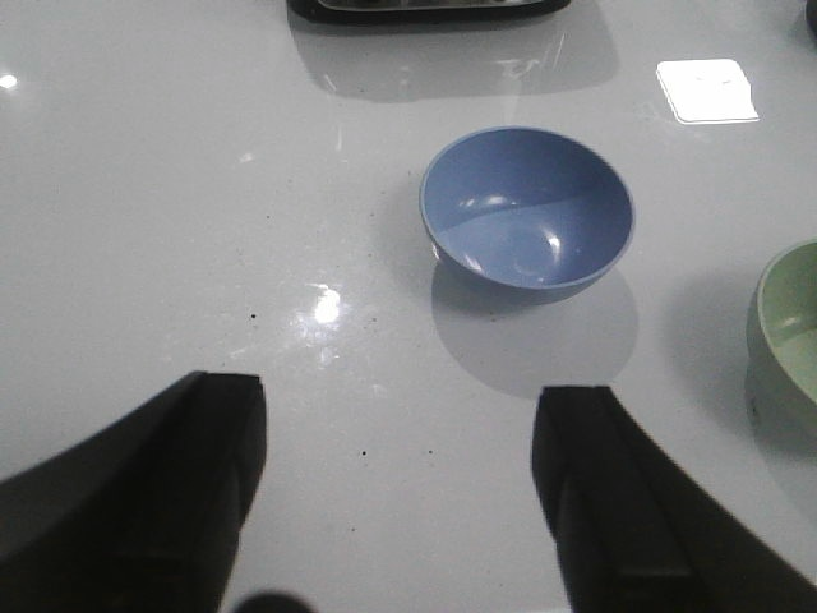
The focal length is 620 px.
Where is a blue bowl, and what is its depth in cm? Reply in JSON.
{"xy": [524, 207], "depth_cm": 45.1}
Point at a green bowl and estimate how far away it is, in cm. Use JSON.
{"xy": [781, 328], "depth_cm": 39.2}
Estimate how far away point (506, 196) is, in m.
0.451
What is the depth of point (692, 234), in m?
0.450
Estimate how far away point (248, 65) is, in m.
0.543
